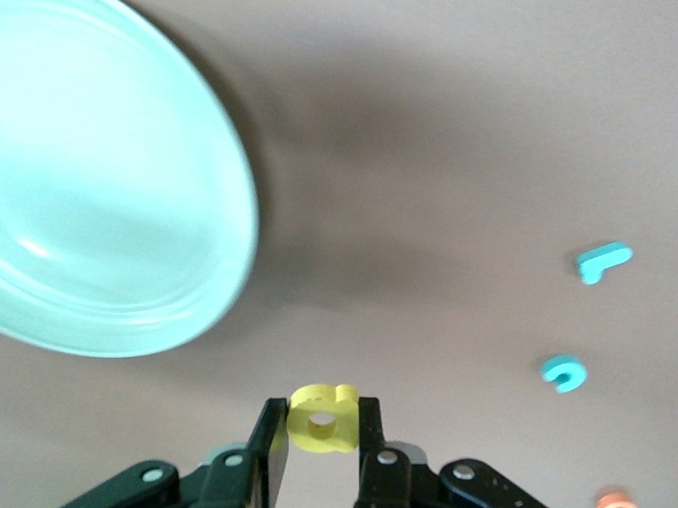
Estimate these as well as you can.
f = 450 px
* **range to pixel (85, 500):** 4 inches
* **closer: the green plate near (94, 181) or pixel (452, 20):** Pixel (452, 20)
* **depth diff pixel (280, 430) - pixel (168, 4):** -2 inches
